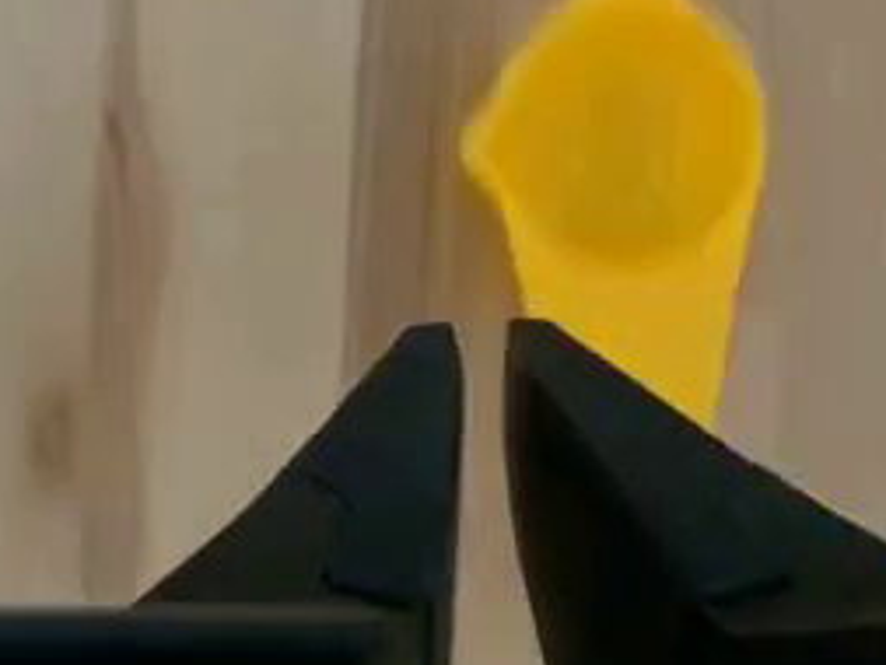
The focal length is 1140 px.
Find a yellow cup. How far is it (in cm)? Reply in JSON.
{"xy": [621, 169], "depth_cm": 20.7}
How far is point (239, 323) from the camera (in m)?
0.211
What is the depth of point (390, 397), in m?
0.084
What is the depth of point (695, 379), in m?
0.217
